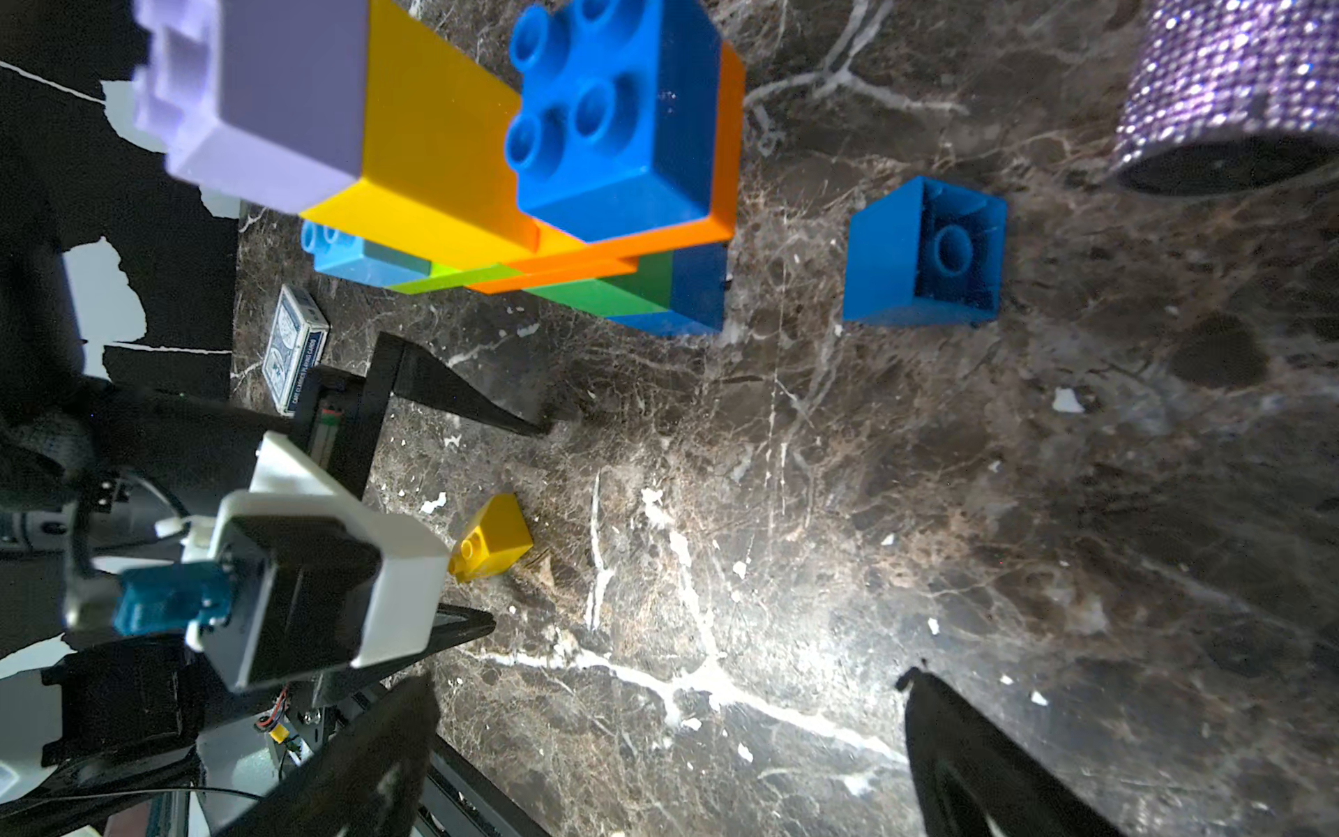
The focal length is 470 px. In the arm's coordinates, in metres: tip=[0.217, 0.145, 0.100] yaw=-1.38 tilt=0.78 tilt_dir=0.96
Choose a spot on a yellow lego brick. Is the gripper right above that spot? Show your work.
Yellow lego brick: at (495, 542)
Spot straight below the gripper: (810, 596)
Offset right in the image ≈ -0.159 m
Offset up in the image ≈ 0.006 m
Image right, in the arm's axes = (cos(yaw), sin(yaw)) = (cos(-1.38), sin(-1.38)) = (0.190, -0.982)
Image up, in the arm's axes = (-sin(yaw), cos(yaw)) = (0.982, 0.190)
Move = offset right × image right + offset up × image up = -0.159 × (0.190, -0.982) + 0.006 × (0.982, 0.190) = (-0.024, 0.157) m
Goal = tip + move = (0.217, 0.145) + (-0.024, 0.157) = (0.193, 0.302) m
Length of the move = √((-0.024)² + 0.157²) = 0.159 m
Lined up (within 0.02 m)? 0.159 ≥ 0.02, so no
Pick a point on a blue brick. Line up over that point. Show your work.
Blue brick: at (611, 137)
Spot straight below the gripper: (810, 596)
Offset right in the image ≈ 0.009 m (as if seen from straight overhead; perspective puts the point's pixel left of the landing spot)
Offset up in the image ≈ 0.090 m
Image right, in the arm's axes = (cos(yaw), sin(yaw)) = (cos(-1.38), sin(-1.38)) = (0.190, -0.982)
Image up, in the arm's axes = (-sin(yaw), cos(yaw)) = (0.982, 0.190)
Move = offset right × image right + offset up × image up = 0.009 × (0.190, -0.982) + 0.090 × (0.982, 0.190) = (0.090, 0.008) m
Goal = tip + move = (0.217, 0.145) + (0.090, 0.008) = (0.307, 0.153) m
Length of the move = √(0.090² + 0.008²) = 0.090 m
Lined up to begin with (within 0.02 m)? 0.090 ≥ 0.02, so no
